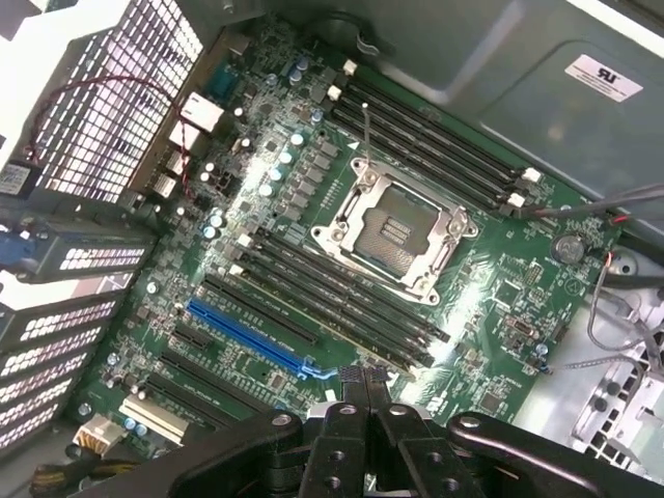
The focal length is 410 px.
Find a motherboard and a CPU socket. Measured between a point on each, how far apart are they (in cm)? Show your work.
Motherboard: at (316, 251), depth ≈ 27.0 cm
CPU socket: at (395, 232), depth ≈ 28.9 cm
Gap in the image plane ≈ 5.7 cm
Depth gap = 28.9 - 27.0 = 1.9 cm
Distance = sqrt(gap in the image plane^2 + depth gap^2) = sqrt(5.7^2 + 1.9^2) = 6.0 cm
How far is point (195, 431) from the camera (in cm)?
27.4
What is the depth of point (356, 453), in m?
0.083
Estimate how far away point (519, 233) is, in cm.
29.2
